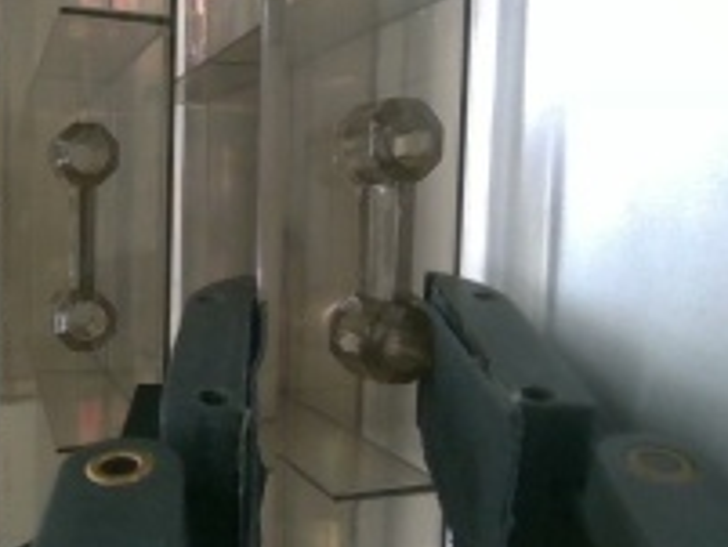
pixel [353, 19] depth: 100 mm
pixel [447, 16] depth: 105 mm
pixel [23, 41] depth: 116 mm
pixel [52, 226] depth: 120 mm
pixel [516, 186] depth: 111 mm
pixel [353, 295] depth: 96 mm
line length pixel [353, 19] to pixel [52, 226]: 57 mm
